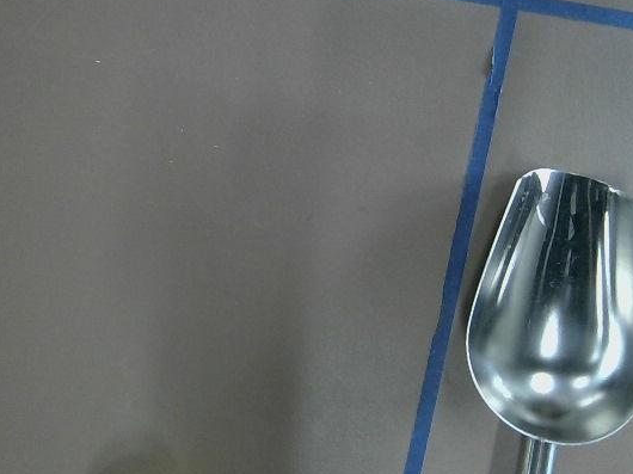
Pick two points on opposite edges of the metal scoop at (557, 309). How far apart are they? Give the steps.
Real span ~ 14.9 cm
Edges: (553, 169), (562, 444)
Span in pixels = sqrt((562 - 553)**2 + (444 - 169)**2) = 275 px
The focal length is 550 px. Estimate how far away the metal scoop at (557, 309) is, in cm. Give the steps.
Depth = focal length * real span / span in pixels = 550 * 14.9 / 275 = 29.8 cm
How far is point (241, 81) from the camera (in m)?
0.337
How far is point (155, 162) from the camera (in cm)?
34.2
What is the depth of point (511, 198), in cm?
30.9
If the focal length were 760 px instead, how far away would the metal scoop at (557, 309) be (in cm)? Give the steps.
Depth = focal length * real span / span in pixels = 760 * 14.9 / 275 = 41.2 cm
